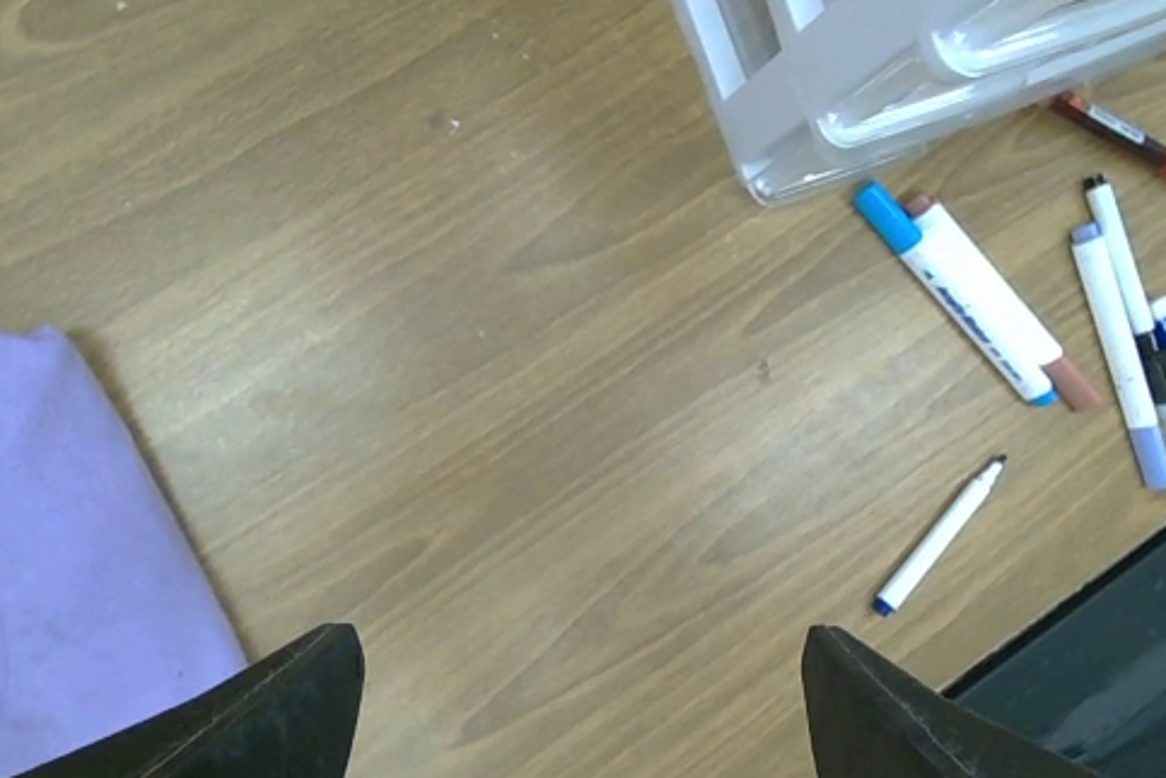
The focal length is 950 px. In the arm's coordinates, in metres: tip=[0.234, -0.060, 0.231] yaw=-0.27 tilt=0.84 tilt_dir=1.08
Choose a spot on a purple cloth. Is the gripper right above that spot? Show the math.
Purple cloth: at (30, 610)
Where the gripper would land: (468, 540)
Error right in the picture ≈ -0.140 m
Error up in the picture ≈ -0.017 m
Picture right, in the arm's axes = (cos(yaw), sin(yaw)) = (cos(-0.27), sin(-0.27)) = (0.964, -0.267)
Picture up, in the arm's axes = (-sin(yaw), cos(yaw)) = (0.267, 0.964)
Move = error right × picture right + error up × picture up = -0.140 × (0.964, -0.267) + (-0.017) × (0.267, 0.964) = (-0.139, 0.021) m
New position = tip + move = (0.234, -0.060) + (-0.139, 0.021) = (0.095, -0.039) m
Distance to move = √((-0.139)² + 0.021²) = 0.141 m
Lined up (within 0.02 m)? 0.141 ≥ 0.02, so no
